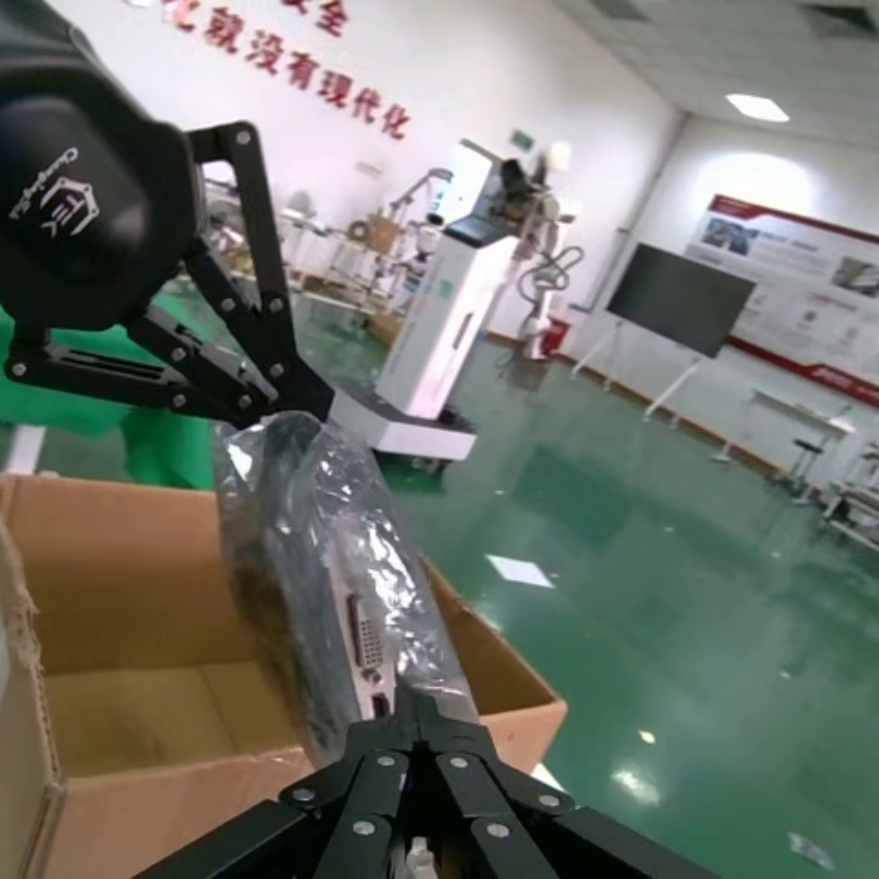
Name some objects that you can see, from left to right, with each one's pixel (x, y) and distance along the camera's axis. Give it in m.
- metal rack: [367, 273]; 6.036 m
- cardboard box: [385, 328]; 5.798 m
- cardboard box: [385, 233]; 5.845 m
- black display screen: [475, 231]; 3.116 m
- black display screen: [693, 304]; 6.622 m

